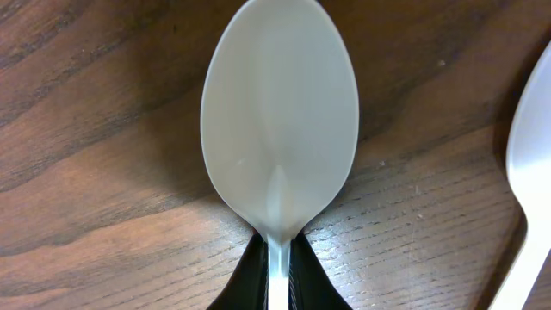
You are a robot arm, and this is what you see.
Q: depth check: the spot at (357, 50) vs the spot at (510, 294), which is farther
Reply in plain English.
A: The spot at (510, 294) lies farther out.
